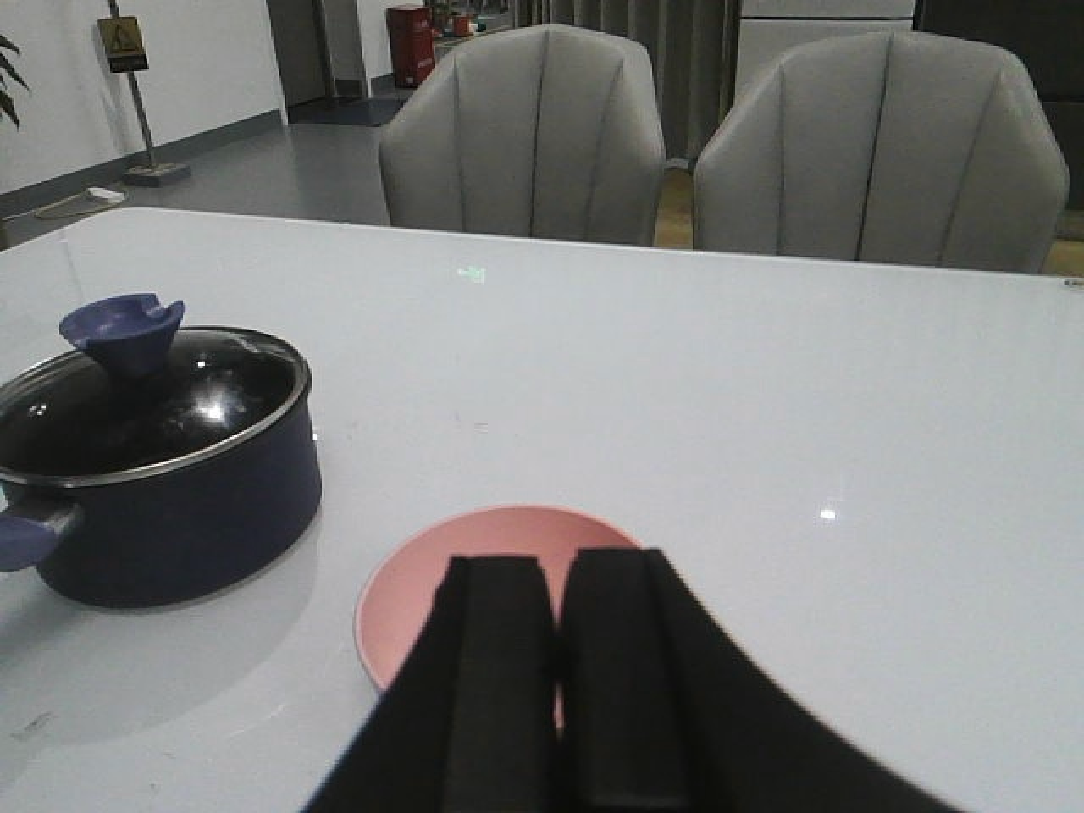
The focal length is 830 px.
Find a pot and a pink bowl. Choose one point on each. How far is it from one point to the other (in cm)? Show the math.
Pot: at (160, 473), depth: about 39.8 cm
Pink bowl: at (397, 597), depth: about 37.8 cm
Offset across the image: about 12.8 cm
Depth offset = 39.8 - 37.8 = 2.0 cm
Straight-line distance = sqrt(offset across the image^2 + depth offset^2) = sqrt(12.8^2 + 2.0^2) = 13.0 cm
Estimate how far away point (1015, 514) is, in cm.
49.0
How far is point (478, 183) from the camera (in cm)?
142.9
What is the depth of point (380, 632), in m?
0.361
